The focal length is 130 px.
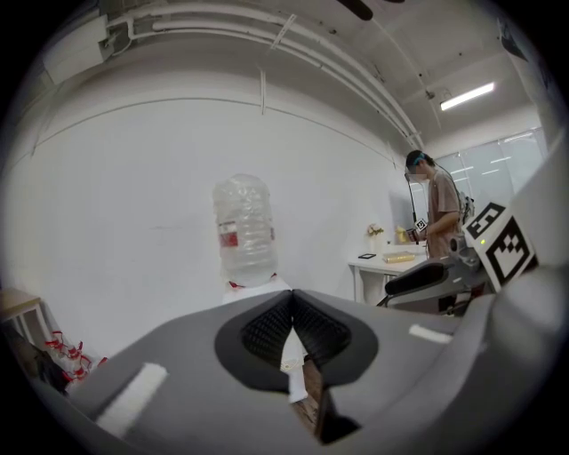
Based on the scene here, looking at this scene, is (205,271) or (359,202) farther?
(359,202)

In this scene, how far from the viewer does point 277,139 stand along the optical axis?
0.91 metres

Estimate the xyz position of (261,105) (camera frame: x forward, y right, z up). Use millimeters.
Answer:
(873, -203, 1002)

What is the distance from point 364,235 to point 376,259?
0.29 m

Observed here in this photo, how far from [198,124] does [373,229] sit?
171.2 centimetres

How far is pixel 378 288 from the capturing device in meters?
1.30

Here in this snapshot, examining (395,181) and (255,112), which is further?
(395,181)

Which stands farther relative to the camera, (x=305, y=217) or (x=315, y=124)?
(x=315, y=124)

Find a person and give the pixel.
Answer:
(439, 209)

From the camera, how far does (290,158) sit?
0.94 metres

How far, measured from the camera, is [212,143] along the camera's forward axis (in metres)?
0.71

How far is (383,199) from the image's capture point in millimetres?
1506

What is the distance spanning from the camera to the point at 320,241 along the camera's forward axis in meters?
0.98

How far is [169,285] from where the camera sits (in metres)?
0.55

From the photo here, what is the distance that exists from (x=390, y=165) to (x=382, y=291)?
1.95 m

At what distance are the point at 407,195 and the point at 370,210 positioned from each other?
162.7cm

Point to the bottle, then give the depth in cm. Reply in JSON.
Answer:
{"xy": [243, 229], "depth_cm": 51.4}

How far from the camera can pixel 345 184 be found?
1.18m

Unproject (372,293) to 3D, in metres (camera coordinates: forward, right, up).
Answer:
(1.238, 0.941, -0.741)
